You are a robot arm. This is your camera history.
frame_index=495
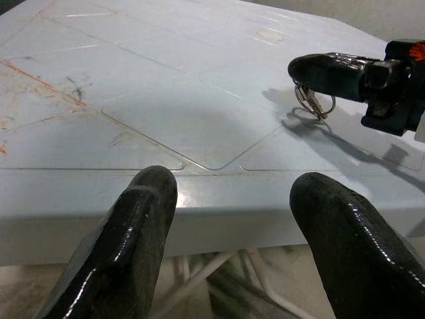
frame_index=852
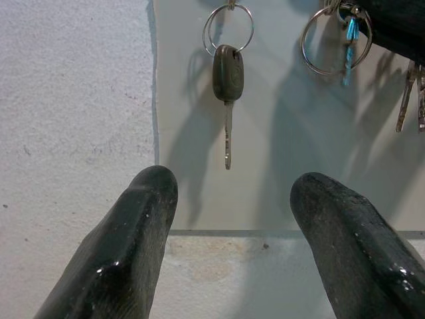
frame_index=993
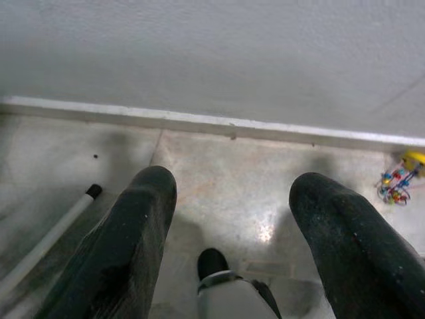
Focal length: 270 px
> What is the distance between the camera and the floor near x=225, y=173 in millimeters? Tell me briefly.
Roughly 649 mm from the viewpoint.
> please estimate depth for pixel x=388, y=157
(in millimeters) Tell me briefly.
That's 653 mm.
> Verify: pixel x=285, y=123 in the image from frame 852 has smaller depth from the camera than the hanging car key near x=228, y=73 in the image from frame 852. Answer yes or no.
No
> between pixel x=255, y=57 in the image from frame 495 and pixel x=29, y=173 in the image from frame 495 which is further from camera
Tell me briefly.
Pixel x=255, y=57 in the image from frame 495 sits farther back.
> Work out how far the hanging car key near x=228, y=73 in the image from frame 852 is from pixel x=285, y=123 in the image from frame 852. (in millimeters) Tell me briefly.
My estimate is 61 mm.
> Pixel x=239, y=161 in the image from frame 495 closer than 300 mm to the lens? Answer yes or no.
Yes
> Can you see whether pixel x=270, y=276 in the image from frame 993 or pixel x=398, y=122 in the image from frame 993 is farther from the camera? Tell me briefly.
Pixel x=270, y=276 in the image from frame 993 is further away.
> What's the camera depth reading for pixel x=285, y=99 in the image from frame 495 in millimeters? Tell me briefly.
Looks like 267 mm.
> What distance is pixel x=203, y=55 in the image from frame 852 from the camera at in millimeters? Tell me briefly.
Estimated at 180 mm.
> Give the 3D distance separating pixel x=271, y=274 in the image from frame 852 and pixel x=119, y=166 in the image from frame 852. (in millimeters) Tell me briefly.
They're about 162 mm apart.
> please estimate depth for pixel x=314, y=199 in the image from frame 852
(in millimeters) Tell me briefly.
The depth is 87 mm.
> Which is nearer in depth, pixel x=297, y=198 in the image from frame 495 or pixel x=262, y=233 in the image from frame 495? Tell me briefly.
pixel x=297, y=198 in the image from frame 495
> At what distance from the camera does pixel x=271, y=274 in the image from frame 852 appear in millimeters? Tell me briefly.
Estimated at 243 mm.
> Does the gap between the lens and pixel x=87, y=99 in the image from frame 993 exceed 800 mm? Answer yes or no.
No
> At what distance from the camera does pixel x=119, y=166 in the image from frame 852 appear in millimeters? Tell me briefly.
About 208 mm from the camera.
